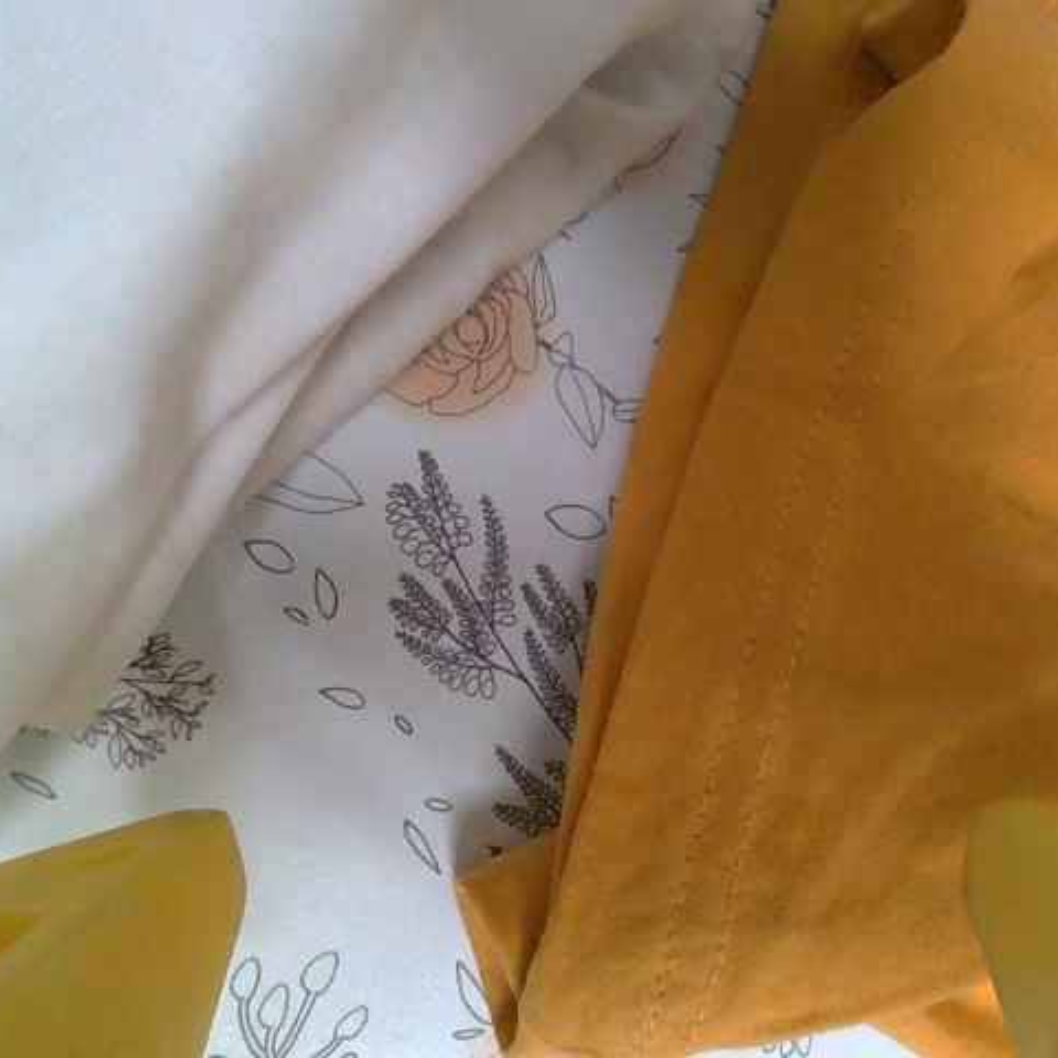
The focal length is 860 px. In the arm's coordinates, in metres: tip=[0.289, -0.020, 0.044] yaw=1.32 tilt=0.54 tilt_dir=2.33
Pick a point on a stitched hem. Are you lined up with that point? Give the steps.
Stitched hem: pixel (768, 706)
Going straight down, the gripper lands at: (553, 787)
Gap right in the image: about 0.029 m
Gap up in the image: about 0.009 m
Image right, in the arm's axes = (cos(yaw), sin(yaw)) = (cos(1.32), sin(1.32)) = (0.248, 0.969)
Image up, in the arm's axes = (-sin(yaw), cos(yaw)) = (-0.969, 0.248)
Move = gap right * image right + gap up * image up = 0.029 * (0.248, 0.969) + 0.009 * (-0.969, 0.248) = (-0.002, 0.030) m
Goal = tip + move = (0.289, -0.020) + (-0.002, 0.030) = (0.287, 0.010) m
Length of the move = sqrt((-0.002)^2 + 0.030^2) = 0.030 m
Lined up (within 0.02 m)? 0.030 >= 0.02, so no
